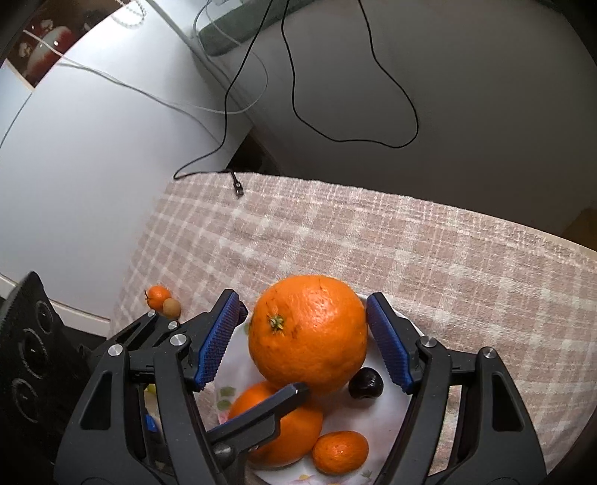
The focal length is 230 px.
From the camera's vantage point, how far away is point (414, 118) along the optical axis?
0.37 m

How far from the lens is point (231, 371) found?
165 millimetres

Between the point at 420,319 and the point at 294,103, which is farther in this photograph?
the point at 294,103

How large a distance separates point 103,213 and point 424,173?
715 mm

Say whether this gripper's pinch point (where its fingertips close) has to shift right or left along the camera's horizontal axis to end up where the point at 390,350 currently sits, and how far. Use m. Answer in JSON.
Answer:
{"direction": "right", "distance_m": 0.035}

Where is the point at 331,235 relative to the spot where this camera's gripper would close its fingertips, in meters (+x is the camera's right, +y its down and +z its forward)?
(0.028, -0.036, 0.083)

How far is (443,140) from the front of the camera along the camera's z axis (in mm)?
377

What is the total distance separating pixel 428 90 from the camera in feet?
0.95

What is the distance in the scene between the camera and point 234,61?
37.8cm

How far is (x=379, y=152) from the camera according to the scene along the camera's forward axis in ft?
1.64

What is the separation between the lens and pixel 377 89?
1.121ft

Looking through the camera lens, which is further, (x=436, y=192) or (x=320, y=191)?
(x=436, y=192)

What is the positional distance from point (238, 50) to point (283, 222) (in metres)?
0.40

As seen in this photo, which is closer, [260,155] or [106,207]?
[106,207]

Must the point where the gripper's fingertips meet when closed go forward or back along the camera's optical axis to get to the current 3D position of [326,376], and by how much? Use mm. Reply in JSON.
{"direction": "back", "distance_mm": 33}

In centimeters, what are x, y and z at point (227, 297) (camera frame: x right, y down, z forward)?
(-3.6, 3.0, 10.6)

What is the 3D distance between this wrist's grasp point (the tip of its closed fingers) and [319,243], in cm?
9.1

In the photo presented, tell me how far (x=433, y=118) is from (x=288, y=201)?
13.18 inches

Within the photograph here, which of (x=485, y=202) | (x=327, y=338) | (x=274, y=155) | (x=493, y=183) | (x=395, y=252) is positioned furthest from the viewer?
(x=274, y=155)

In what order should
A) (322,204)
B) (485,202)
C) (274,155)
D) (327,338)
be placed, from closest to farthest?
(327,338) < (322,204) < (485,202) < (274,155)

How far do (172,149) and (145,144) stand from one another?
6.9 cm

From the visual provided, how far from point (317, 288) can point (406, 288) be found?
3.67 inches

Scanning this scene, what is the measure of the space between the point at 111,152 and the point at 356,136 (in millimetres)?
528

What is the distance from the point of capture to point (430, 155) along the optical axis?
16.99 inches

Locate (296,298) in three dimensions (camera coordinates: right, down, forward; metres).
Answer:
(-0.002, 0.031, 0.109)

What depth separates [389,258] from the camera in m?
0.18

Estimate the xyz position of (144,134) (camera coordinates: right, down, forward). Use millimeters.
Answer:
(-318, -207, 361)
